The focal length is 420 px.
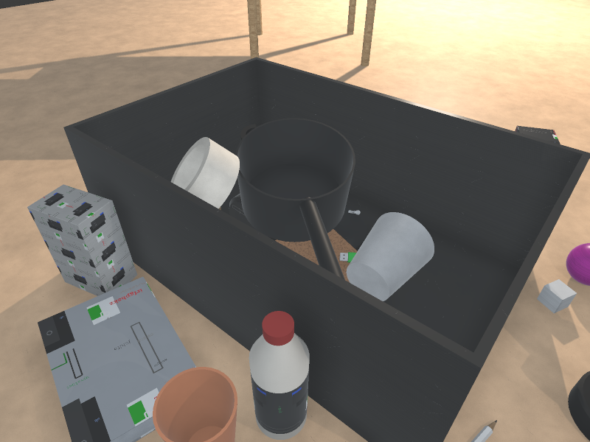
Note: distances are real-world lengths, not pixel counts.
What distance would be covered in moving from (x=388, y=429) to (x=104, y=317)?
1.288ft

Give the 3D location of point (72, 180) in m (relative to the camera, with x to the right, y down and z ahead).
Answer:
(-0.470, -0.085, 0.881)

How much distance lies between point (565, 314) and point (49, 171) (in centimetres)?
101.2

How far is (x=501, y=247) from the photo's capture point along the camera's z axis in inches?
26.98

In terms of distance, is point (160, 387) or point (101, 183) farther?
point (101, 183)

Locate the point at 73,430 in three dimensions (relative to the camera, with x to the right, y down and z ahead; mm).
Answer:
(-241, 228, 454)

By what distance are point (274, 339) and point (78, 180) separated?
69.4cm

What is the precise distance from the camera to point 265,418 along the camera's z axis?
0.450m

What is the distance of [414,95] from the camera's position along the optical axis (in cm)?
124.4

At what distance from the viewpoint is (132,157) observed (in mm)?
693

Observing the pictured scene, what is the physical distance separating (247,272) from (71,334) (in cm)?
27.5

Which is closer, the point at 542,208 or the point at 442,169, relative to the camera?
the point at 542,208

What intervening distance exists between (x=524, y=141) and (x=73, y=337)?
666mm

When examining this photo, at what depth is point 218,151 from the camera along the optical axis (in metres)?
0.542

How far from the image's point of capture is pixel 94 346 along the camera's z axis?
0.535 meters

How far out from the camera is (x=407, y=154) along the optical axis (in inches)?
28.02

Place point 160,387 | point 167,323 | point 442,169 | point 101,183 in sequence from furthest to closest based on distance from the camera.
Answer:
point 442,169
point 101,183
point 167,323
point 160,387

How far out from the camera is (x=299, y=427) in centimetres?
47.4

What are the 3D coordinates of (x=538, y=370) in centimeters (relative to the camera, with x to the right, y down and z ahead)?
(31.8, 19.6, 54.3)

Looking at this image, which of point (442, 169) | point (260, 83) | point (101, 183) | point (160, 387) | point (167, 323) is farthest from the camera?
point (260, 83)

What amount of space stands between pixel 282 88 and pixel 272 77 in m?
0.029

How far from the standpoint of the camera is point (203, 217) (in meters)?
0.460

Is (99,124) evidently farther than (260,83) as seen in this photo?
No
